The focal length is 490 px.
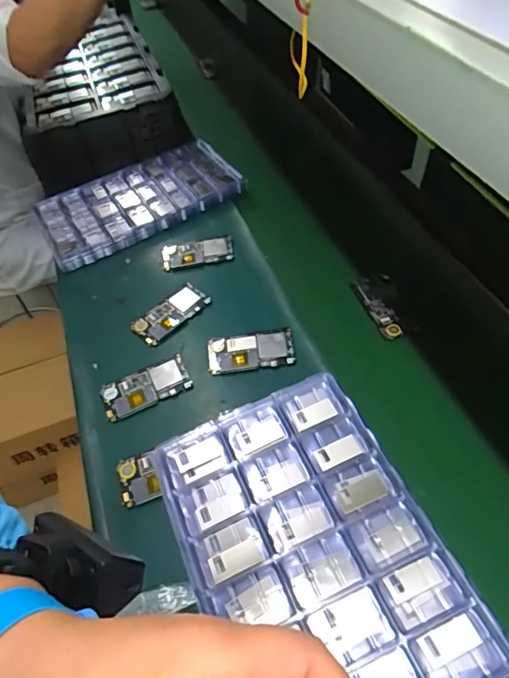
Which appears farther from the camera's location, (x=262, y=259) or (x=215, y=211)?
(x=215, y=211)

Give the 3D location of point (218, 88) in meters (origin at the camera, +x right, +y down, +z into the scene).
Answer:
(-0.081, -0.558, 1.086)

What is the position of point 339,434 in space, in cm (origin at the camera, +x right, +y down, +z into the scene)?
(8.2, 9.2, 47.2)

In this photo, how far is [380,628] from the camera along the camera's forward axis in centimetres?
37.7

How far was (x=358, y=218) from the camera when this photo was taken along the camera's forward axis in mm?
1259

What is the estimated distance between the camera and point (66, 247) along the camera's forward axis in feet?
2.564

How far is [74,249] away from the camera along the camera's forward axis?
2.546ft

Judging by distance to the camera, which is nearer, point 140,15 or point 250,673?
point 250,673

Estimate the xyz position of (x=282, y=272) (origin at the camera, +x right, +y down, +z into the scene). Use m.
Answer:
(0.079, -0.185, 1.367)

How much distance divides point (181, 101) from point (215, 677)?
1.136 metres

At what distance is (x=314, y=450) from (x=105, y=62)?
78.6cm

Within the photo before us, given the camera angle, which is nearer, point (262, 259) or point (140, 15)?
point (262, 259)

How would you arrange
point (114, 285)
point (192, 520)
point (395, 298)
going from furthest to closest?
point (114, 285)
point (395, 298)
point (192, 520)

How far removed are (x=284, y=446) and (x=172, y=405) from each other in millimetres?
232

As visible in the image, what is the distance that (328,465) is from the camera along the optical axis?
452 millimetres

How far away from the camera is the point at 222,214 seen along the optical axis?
840mm

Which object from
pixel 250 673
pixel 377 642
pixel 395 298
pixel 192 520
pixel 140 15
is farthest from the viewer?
pixel 140 15

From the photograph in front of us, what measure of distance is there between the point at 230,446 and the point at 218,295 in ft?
1.070

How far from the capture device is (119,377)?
682mm

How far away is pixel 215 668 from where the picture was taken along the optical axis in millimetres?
165

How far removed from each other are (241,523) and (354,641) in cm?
12.5

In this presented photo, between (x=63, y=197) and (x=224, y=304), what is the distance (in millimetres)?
355

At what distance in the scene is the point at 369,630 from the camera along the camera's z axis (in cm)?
37.8
